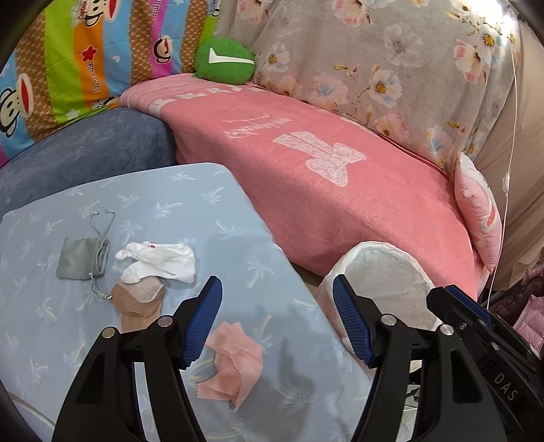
Q: Is the surface at 133,129 less than 30 cm out from the lens?
A: no
Q: Tell me the distance between the camera and the surface at 263,114. Use cm. Digits only.
A: 66.3
Q: am i right that the surface at 367,344 is further from camera than the surface at 416,228
A: no
Q: How much distance lies between the surface at 416,228 and the surface at 295,346, point to point (cm)? Digits only.
A: 37.9
